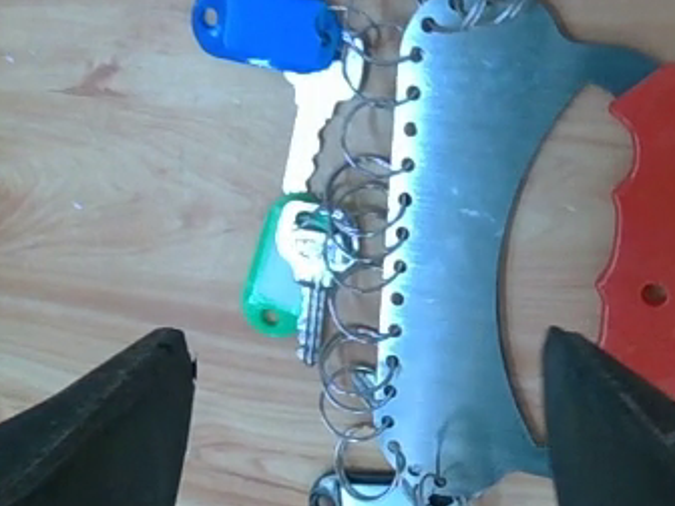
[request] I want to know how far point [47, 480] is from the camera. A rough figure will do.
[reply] 9 centimeters
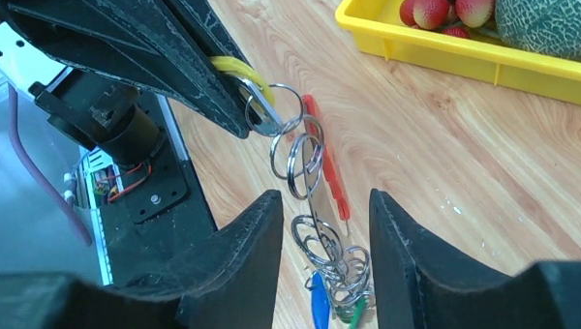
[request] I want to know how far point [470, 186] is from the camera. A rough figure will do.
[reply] 38 centimeters
